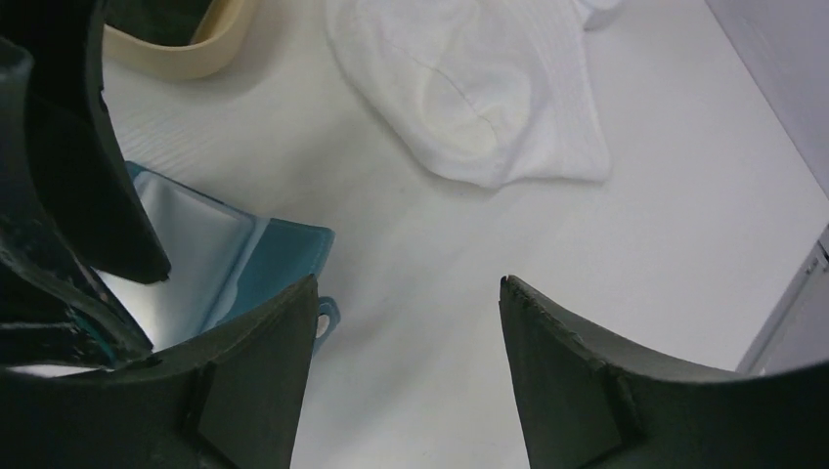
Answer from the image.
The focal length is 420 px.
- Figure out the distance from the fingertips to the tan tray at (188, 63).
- The tan tray at (188, 63) is 18.3 centimeters away.
